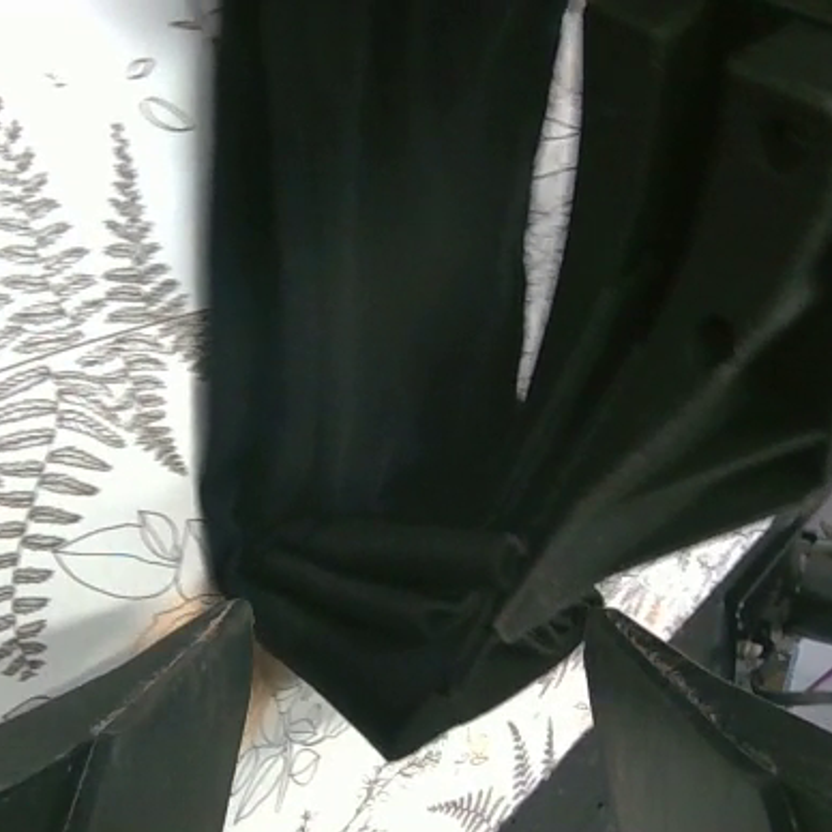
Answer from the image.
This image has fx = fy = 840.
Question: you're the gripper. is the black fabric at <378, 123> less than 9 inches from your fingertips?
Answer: Yep

